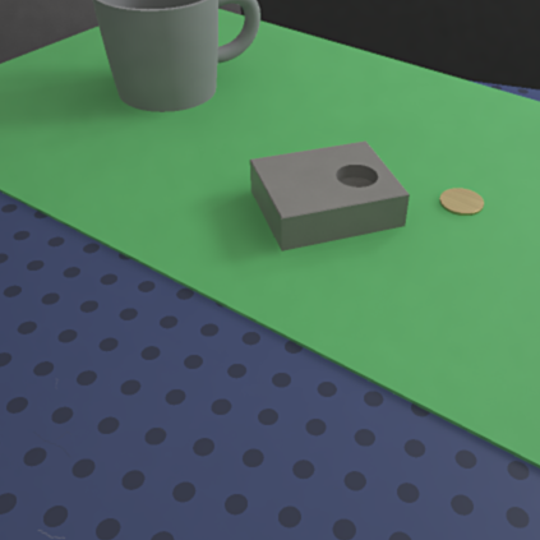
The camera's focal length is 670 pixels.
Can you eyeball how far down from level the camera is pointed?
~41 deg.
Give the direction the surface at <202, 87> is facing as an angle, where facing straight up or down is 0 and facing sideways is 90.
~83 deg.
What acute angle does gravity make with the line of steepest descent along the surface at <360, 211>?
~1 deg.
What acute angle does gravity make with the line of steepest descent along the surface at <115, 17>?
~2 deg.
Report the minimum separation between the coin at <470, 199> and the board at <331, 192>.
~2.4 cm.
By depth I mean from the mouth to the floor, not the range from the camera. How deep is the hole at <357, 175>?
~0.7 cm.
